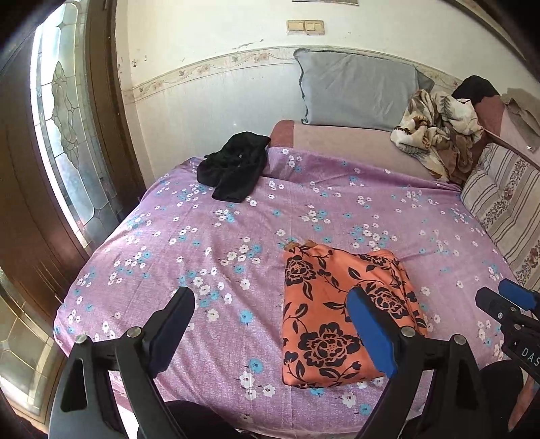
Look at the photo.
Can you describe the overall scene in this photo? A bed is covered with a purple flowered sheet, with an orange and black floral cloth and a black garment lying on it. Pillows and a few bunched-up fabrics sit along the far and right edges, against a pale wall with a decorative border. Black gripper fingers show in the foreground, and there is patterned glass in a dark wooden frame on the left.
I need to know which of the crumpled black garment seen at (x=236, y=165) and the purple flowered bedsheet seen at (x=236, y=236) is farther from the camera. The crumpled black garment.
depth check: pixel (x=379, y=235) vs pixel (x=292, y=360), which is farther Pixel (x=379, y=235).
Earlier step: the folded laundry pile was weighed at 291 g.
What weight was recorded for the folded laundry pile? 291 g
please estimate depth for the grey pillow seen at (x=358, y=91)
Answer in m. Roughly 0.659 m.
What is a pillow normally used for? It is used to support the head while resting or sleeping.
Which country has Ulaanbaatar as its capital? Ulaanbaatar is the capital of Mongolia.
